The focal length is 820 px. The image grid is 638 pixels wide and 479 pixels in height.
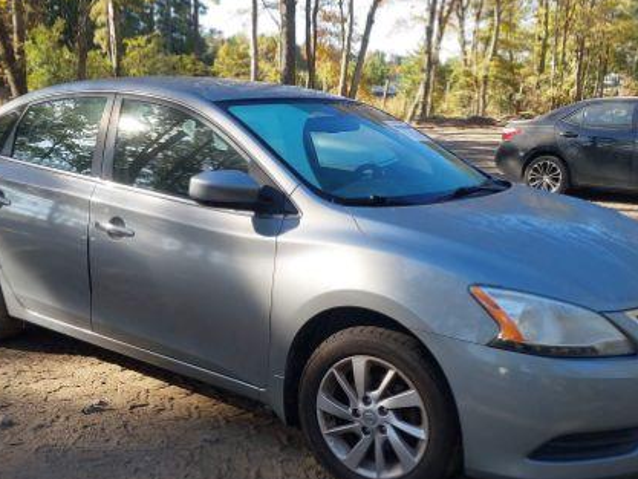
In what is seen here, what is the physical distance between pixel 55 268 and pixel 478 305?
2343 millimetres

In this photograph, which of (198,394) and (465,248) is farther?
(198,394)

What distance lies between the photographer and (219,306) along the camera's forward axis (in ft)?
11.8

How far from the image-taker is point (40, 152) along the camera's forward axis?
455 cm

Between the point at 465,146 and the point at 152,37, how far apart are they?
70.4 ft

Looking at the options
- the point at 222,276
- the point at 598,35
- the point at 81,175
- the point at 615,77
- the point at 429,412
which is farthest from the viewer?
the point at 615,77

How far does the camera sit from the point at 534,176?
1144 centimetres

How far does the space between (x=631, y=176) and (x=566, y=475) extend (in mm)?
8413

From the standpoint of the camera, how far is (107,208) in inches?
158

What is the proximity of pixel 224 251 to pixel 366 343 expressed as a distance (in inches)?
32.0

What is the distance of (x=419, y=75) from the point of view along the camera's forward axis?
56.3 metres

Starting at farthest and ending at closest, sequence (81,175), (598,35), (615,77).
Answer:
1. (615,77)
2. (598,35)
3. (81,175)

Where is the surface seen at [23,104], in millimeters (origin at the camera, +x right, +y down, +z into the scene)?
(-1739, -792, 4824)

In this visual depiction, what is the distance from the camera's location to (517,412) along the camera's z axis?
9.42ft

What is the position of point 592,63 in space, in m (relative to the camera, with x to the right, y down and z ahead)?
(16.72, -10.73, 49.98)

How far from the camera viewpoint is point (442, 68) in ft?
187

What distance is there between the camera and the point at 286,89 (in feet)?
14.7

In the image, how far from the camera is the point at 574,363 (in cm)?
287

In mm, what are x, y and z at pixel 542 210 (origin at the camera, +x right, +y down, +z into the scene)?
(1057, -137, 3860)

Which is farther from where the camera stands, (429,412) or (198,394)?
(198,394)

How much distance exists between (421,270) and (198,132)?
143 centimetres

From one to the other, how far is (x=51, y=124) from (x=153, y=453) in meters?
2.04

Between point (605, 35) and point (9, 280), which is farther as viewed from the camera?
point (605, 35)
